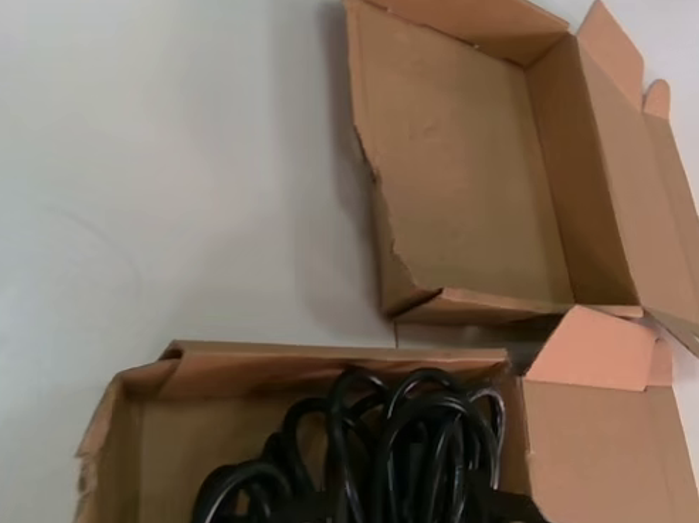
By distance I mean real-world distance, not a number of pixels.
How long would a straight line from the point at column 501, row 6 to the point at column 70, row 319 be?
Approximately 36.3 centimetres.
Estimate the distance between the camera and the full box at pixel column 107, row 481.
Approximately 20.7 centimetres.
